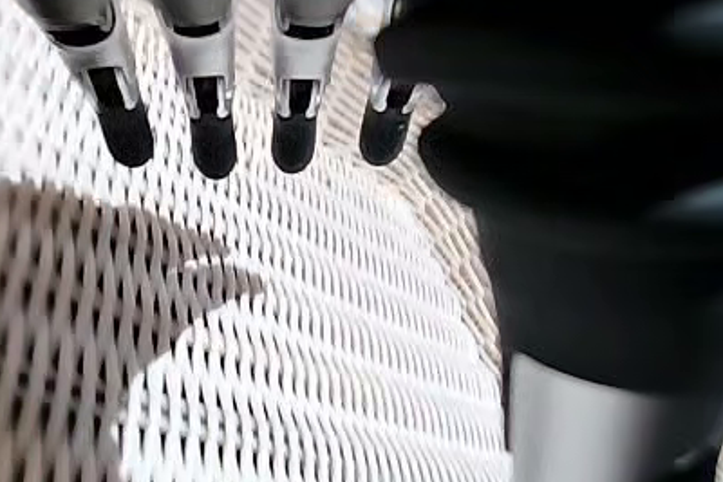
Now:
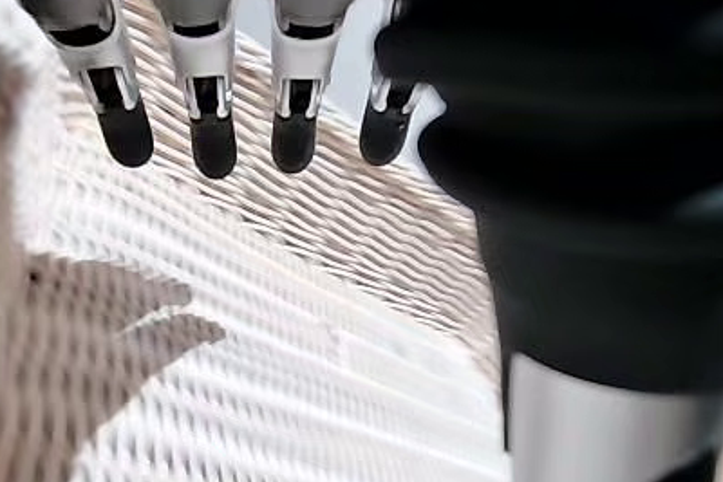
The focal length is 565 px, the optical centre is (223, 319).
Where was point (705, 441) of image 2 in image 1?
on the gripper
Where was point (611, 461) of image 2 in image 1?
on the gripper
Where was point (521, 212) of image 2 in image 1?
on the gripper
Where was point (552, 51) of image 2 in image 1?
on the gripper
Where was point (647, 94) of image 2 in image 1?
on the gripper
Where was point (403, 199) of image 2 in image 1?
hidden
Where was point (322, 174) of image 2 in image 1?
out of view
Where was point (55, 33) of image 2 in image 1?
on the gripper
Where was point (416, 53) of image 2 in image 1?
on the gripper
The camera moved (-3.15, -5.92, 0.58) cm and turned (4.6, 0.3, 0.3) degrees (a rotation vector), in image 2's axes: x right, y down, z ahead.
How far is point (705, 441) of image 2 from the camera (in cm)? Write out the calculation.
Same point in image 1: it moves with the camera, so can't triangulate
Depth by eye: about 5.9 cm
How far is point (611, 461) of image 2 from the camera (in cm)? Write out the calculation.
Same point in image 1: it moves with the camera, so can't triangulate
Depth by eye: about 6.3 cm
